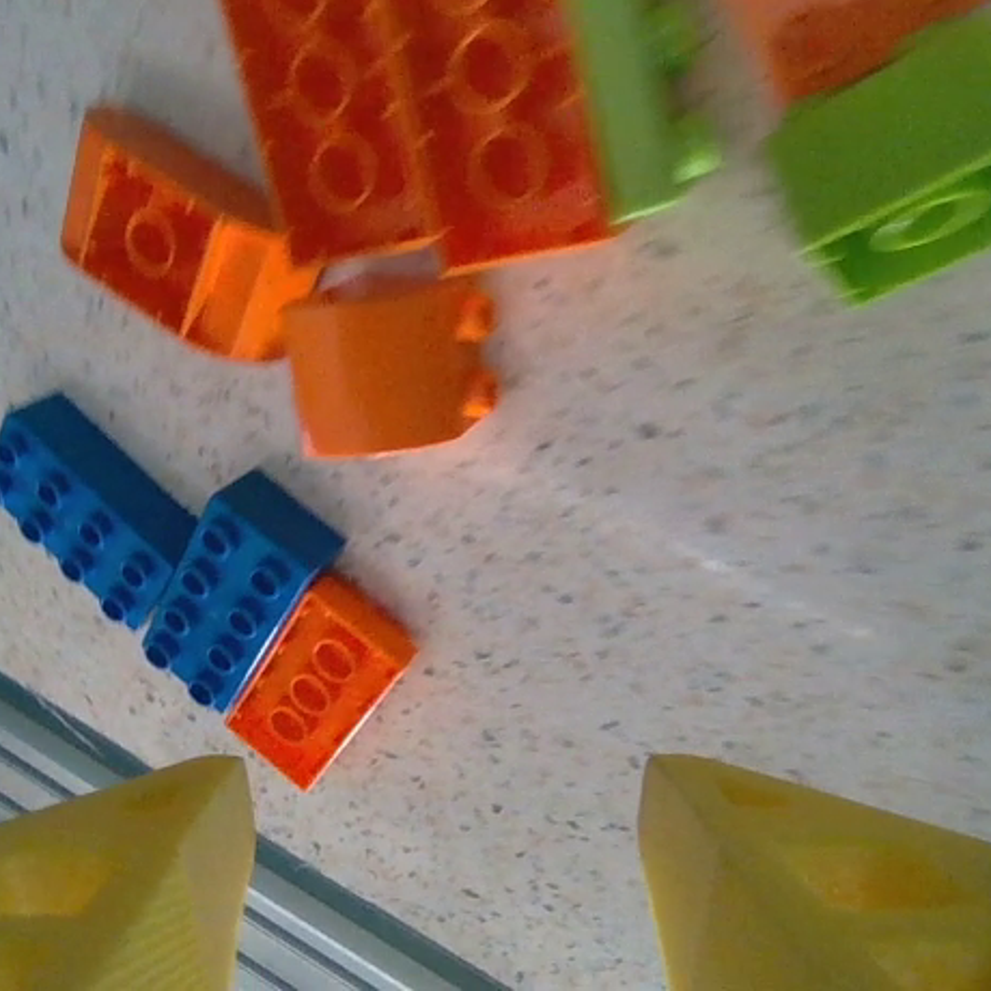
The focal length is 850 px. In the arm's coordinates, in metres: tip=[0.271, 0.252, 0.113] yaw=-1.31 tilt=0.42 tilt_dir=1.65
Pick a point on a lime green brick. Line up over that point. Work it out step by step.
Lime green brick: at (918, 166)
Going straight down, the gripper lands at: (633, 478)
Offset right in the picture: about 0.040 m
Offset up in the picture: about 0.063 m
Picture right, in the arm's axes = (cos(yaw), sin(yaw)) = (cos(-1.31), sin(-1.31)) = (0.258, -0.966)
Picture up, in the arm's axes = (-sin(yaw), cos(yaw)) = (0.966, 0.258)
Move = offset right * picture right + offset up * picture up = 0.040 * (0.258, -0.966) + 0.063 * (0.966, 0.258) = (0.071, -0.022) m
Goal = tip + move = (0.271, 0.252) + (0.071, -0.022) = (0.342, 0.230) m
Distance to move = sqrt(0.071^2 + (-0.022)^2) = 0.074 m
Lined up before the move (within 0.02 m)? 0.074 >= 0.02, so no
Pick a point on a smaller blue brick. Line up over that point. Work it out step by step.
Smaller blue brick: at (259, 550)
Going straight down, the gripper lands at: (633, 478)
Offset right in the picture: about -0.085 m
Offset up in the picture: about -0.025 m
Picture right, in the arm's axes = (cos(yaw), sin(yaw)) = (cos(-1.31), sin(-1.31)) = (0.258, -0.966)
Picture up, in the arm's axes = (-sin(yaw), cos(yaw)) = (0.966, 0.258)
Move = offset right * picture right + offset up * picture up = -0.085 * (0.258, -0.966) + (-0.025) * (0.966, 0.258) = (-0.046, 0.076) m
Goal = tip + move = (0.271, 0.252) + (-0.046, 0.076) = (0.225, 0.328) m
Distance to move = sqrt((-0.046)^2 + 0.076^2) = 0.089 m
Lined up before the move (within 0.02 m)? 0.089 >= 0.02, so no
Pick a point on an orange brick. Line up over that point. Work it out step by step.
Orange brick: at (339, 655)
Going straight down, the gripper lands at: (633, 478)
Offset right in the picture: about -0.072 m
Offset up in the picture: about -0.060 m
Picture right, in the arm's axes = (cos(yaw), sin(yaw)) = (cos(-1.31), sin(-1.31)) = (0.258, -0.966)
Picture up, in the arm's axes = (-sin(yaw), cos(yaw)) = (0.966, 0.258)
Move = offset right * picture right + offset up * picture up = -0.072 * (0.258, -0.966) + (-0.060) * (0.966, 0.258) = (-0.077, 0.054) m
Goal = tip + move = (0.271, 0.252) + (-0.077, 0.054) = (0.194, 0.306) m
Distance to move = sqrt((-0.077)^2 + 0.054^2) = 0.094 m
Lined up before the move (within 0.02 m)? 0.094 >= 0.02, so no
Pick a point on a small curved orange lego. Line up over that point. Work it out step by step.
Small curved orange lego: at (166, 227)
Going straight down, the gripper lands at: (633, 478)
Offset right in the picture: about -0.097 m
Offset up in the picture: about 0.051 m
Picture right, in the arm's axes = (cos(yaw), sin(yaw)) = (cos(-1.31), sin(-1.31)) = (0.258, -0.966)
Picture up, in the arm's axes = (-sin(yaw), cos(yaw)) = (0.966, 0.258)
Move = offset right * picture right + offset up * picture up = -0.097 * (0.258, -0.966) + 0.051 * (0.966, 0.258) = (0.024, 0.107) m
Goal = tip + move = (0.271, 0.252) + (0.024, 0.107) = (0.295, 0.359) m
Distance to move = sqrt(0.024^2 + 0.107^2) = 0.110 m
Lined up before the move (within 0.02 m)? 0.110 >= 0.02, so no
